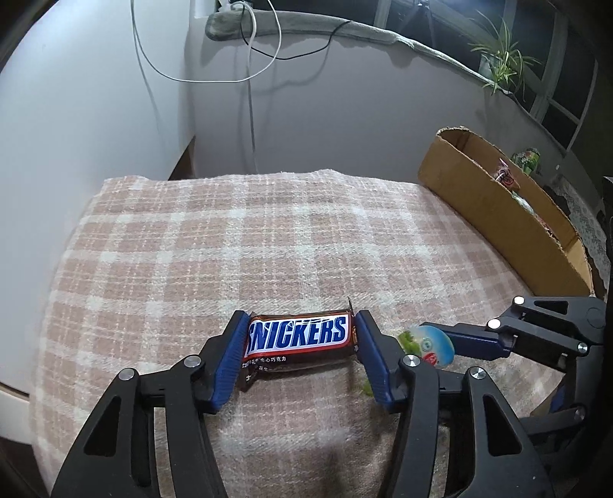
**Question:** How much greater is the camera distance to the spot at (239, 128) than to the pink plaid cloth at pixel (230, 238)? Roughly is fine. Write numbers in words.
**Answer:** Fourteen inches

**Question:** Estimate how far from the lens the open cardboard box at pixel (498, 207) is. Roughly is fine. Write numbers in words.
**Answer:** Six inches

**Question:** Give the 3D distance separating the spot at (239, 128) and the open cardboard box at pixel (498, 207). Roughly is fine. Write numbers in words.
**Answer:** Twenty-two inches

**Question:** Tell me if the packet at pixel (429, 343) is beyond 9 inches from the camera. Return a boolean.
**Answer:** False

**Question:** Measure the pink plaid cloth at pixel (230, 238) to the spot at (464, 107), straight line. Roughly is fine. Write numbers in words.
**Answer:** Twenty-nine inches

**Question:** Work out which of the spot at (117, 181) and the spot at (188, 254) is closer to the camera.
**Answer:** The spot at (188, 254)

